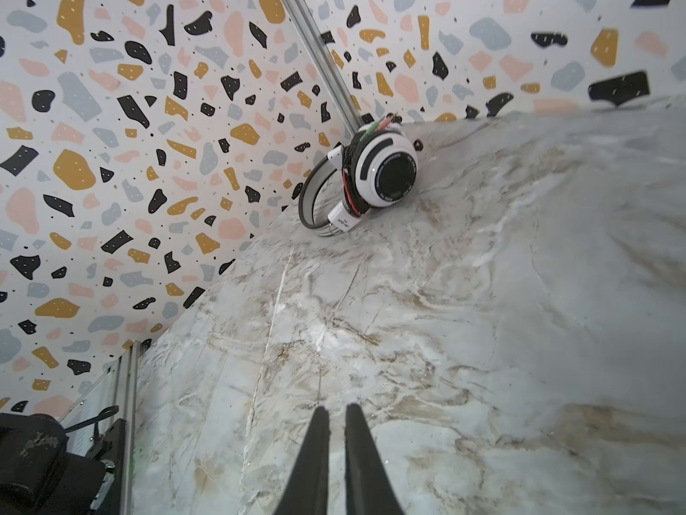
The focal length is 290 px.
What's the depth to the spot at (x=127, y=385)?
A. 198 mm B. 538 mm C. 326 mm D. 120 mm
B. 538 mm
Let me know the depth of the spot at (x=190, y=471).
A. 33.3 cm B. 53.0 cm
A. 33.3 cm
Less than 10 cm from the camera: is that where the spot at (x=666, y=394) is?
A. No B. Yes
A. No
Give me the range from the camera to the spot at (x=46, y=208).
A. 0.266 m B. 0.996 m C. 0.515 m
C. 0.515 m
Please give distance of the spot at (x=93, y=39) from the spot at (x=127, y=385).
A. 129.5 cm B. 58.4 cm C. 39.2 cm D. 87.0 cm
B. 58.4 cm
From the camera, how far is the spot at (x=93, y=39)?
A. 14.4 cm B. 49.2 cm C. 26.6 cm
B. 49.2 cm
